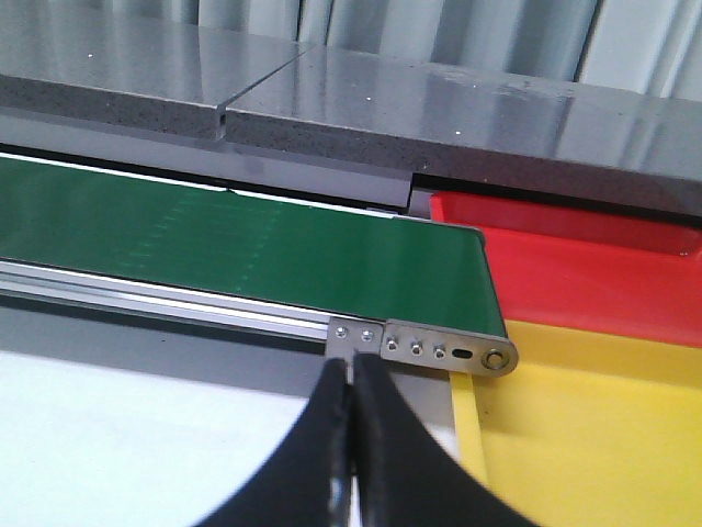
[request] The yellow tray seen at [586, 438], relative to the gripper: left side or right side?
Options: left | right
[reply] right
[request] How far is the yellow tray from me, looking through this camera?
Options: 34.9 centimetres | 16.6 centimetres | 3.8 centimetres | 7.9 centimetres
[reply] 34.9 centimetres
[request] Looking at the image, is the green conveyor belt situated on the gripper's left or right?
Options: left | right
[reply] left
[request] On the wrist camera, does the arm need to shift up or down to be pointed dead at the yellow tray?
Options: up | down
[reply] down
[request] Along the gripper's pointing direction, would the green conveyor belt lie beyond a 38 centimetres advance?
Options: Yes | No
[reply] No
